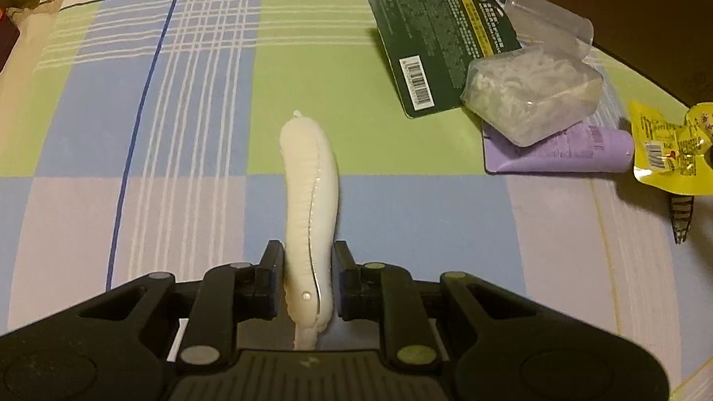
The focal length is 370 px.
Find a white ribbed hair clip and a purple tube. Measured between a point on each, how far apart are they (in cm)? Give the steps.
White ribbed hair clip: pixel (309, 205), depth ≈ 15.8 cm
Purple tube: pixel (559, 152), depth ≈ 18.0 cm
Gap in the image plane ≈ 14.7 cm
Depth gap = 18.0 - 15.8 = 2.2 cm
Distance = √(gap in the image plane² + depth gap²) = √(14.7² + 2.2²) = 14.9 cm
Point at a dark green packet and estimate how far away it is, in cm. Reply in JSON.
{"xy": [435, 41], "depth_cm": 21.2}
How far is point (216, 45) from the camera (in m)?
0.236
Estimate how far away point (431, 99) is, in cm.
21.0
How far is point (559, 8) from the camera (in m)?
0.226
